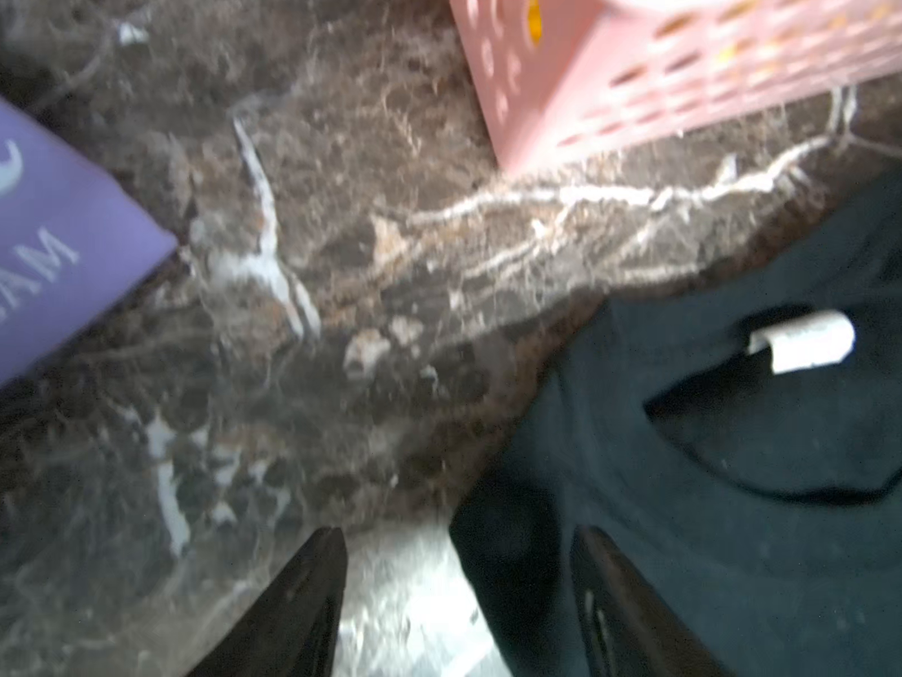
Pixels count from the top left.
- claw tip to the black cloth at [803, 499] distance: 5.1 in.
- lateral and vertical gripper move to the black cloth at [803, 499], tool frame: 4.9 in to the right, 0.9 in down.
